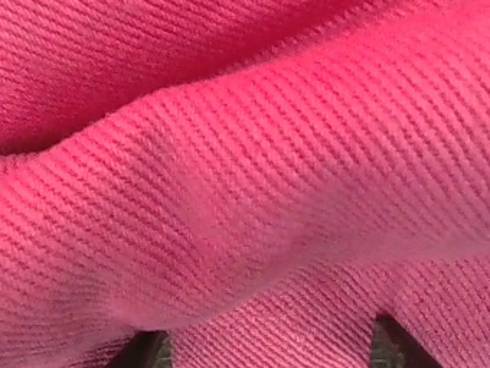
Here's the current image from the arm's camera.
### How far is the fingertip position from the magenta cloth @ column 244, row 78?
It measures 47 mm.

